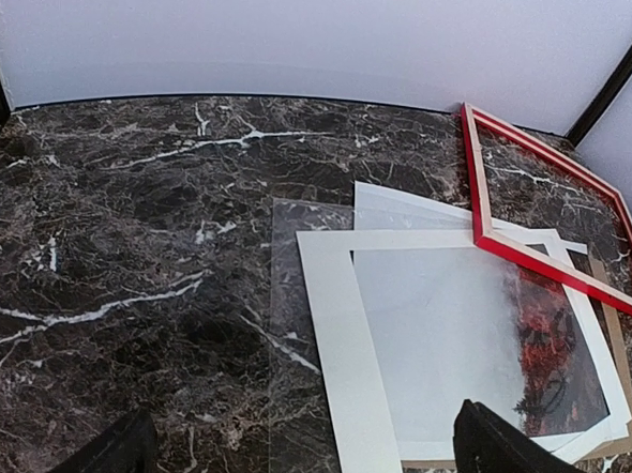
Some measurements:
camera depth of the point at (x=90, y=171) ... 0.350 meters.
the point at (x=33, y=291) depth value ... 0.259 meters.
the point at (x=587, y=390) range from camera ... 0.337 meters.
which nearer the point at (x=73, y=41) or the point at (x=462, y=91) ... The point at (x=73, y=41).
